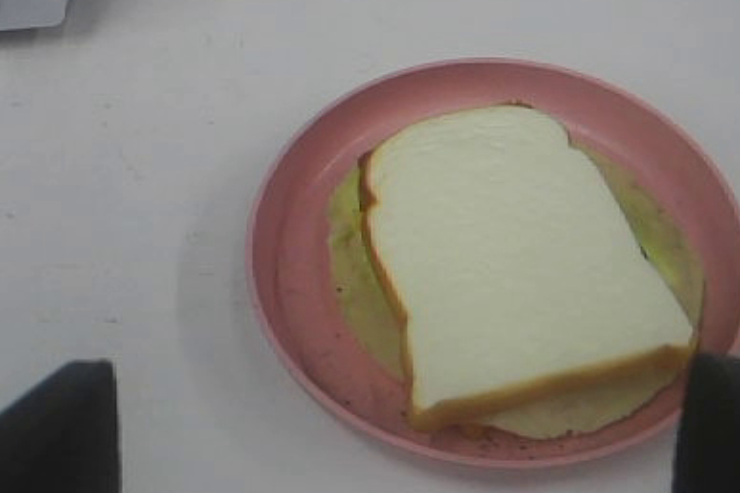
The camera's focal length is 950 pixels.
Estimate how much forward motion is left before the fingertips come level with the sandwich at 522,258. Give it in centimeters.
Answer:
23.4 centimeters
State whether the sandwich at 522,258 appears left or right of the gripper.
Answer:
right
